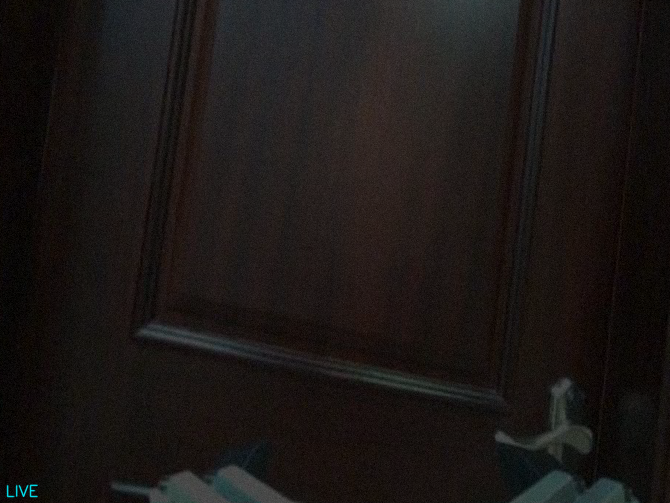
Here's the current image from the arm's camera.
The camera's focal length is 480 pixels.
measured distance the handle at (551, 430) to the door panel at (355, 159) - 32.9 centimeters.
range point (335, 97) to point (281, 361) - 23.6 centimeters.
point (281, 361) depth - 53.6 centimeters.
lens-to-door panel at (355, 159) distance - 56.3 centimeters.
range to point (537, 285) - 56.4 centimeters.
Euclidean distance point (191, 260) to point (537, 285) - 40.3 centimeters.
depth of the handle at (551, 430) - 53.4 centimeters.
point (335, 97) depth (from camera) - 56.7 centimeters.
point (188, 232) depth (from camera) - 54.3 centimeters.
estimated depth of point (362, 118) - 56.8 centimeters.
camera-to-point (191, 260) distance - 54.0 centimeters.
